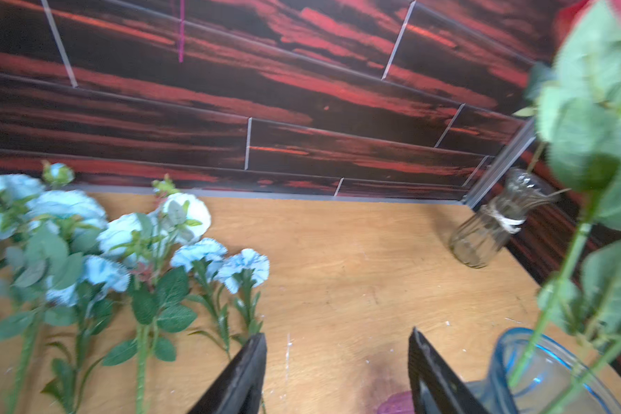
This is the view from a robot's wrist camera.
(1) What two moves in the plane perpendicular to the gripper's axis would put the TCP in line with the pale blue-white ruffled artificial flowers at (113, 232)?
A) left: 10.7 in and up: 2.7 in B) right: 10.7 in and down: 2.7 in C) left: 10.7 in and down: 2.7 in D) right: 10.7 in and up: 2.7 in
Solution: C)
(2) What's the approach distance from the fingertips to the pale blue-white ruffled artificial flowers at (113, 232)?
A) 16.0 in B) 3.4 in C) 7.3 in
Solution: C)
